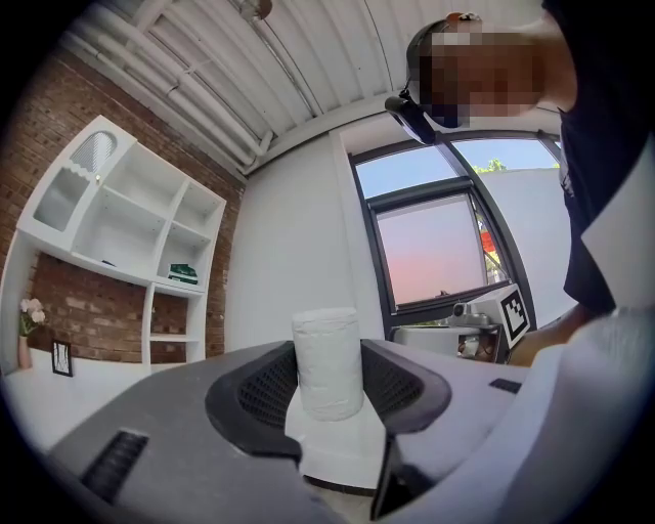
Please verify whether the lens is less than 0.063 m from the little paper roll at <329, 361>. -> no
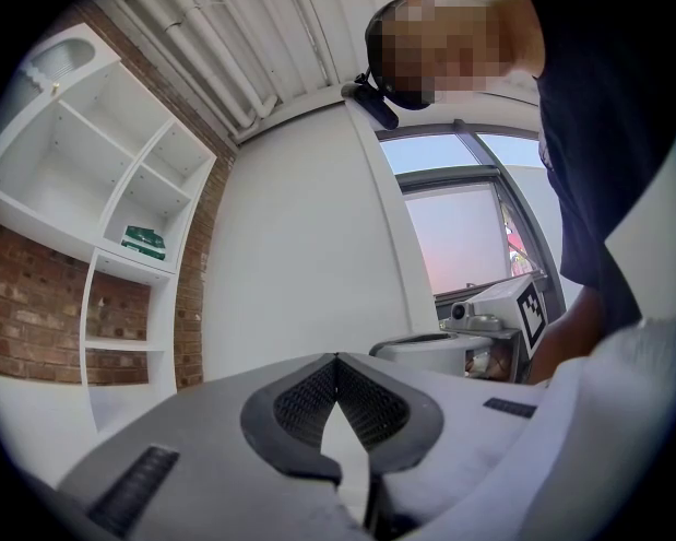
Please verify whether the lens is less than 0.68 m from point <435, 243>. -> no
